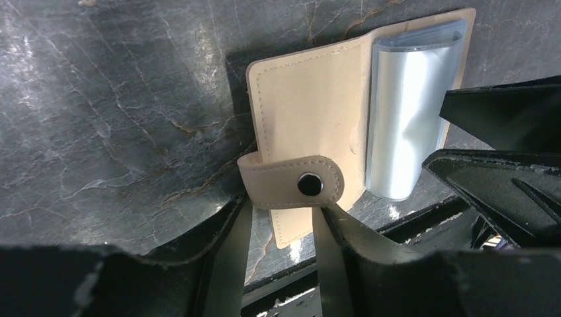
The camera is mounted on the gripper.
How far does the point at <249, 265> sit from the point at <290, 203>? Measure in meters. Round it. 0.08 metres
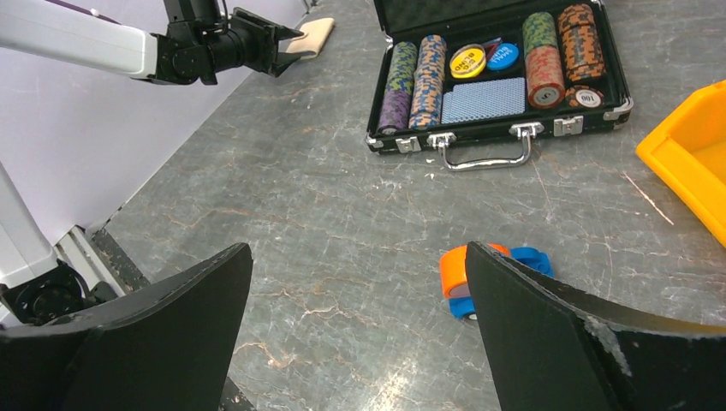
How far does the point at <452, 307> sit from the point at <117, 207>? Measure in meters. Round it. 0.73 metres
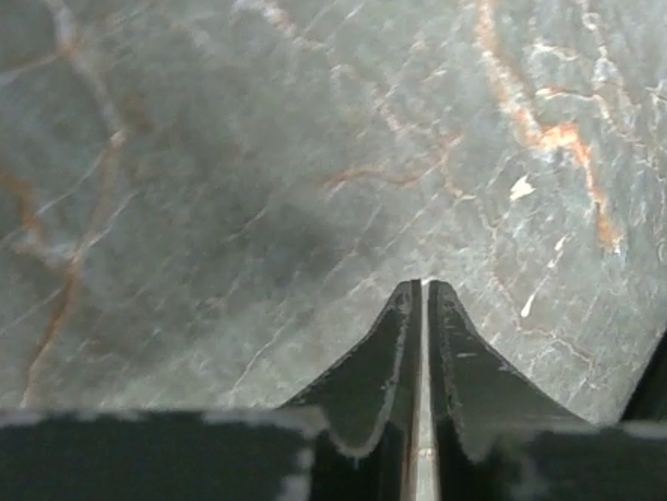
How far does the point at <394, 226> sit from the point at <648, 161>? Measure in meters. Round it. 0.14 metres
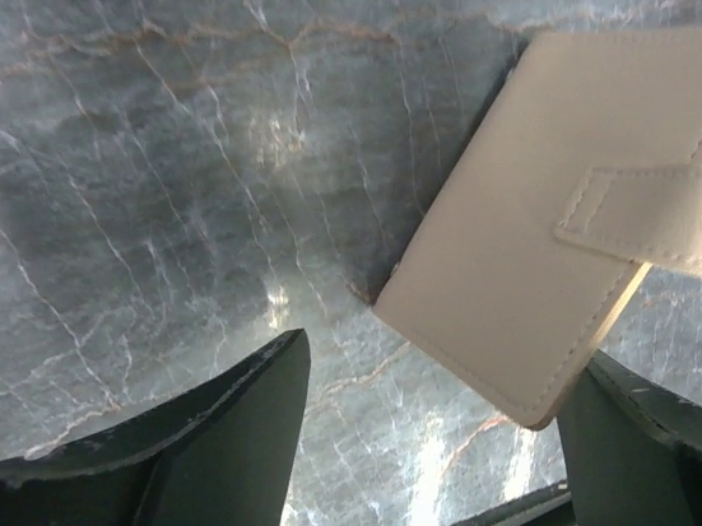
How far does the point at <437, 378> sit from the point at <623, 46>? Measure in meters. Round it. 0.13 metres
